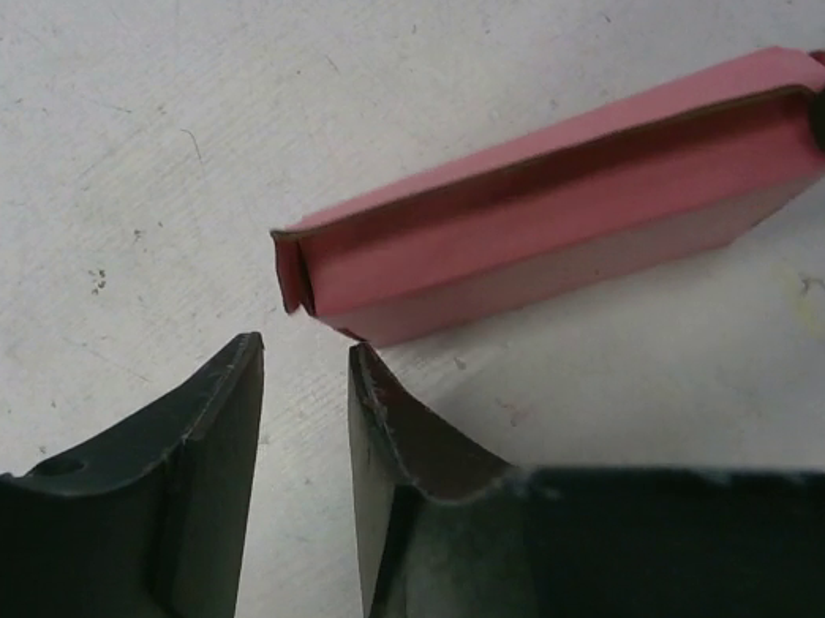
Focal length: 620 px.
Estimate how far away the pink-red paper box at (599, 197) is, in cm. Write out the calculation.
Real span ~ 12.2 cm
Opposite edges: (288, 310), (809, 122)
Span in pixels = sqrt((809 - 288)**2 + (310 - 122)**2) = 554 px
Distance from the camera = focal length * real span / span in pixels = 620 * 12.2 / 554 = 13.7 cm
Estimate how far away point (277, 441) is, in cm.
23.3
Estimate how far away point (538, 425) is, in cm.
20.9
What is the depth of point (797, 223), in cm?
19.8
